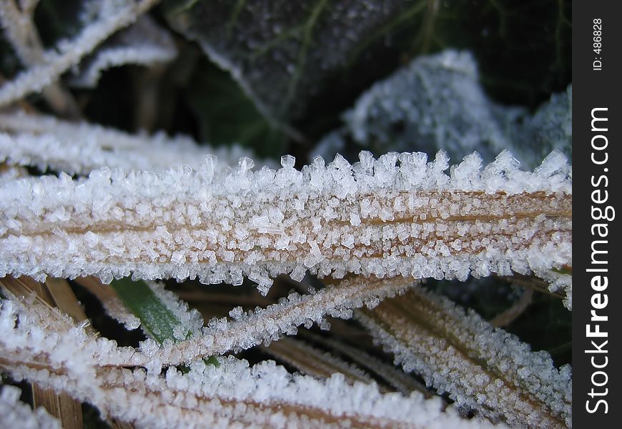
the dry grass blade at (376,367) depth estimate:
0.109 meters
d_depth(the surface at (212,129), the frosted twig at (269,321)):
0.046 meters
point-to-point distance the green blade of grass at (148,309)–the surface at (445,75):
0.060 meters
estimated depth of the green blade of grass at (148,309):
0.104 meters
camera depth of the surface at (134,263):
0.101 meters
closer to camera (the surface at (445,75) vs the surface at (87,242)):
The surface at (87,242)
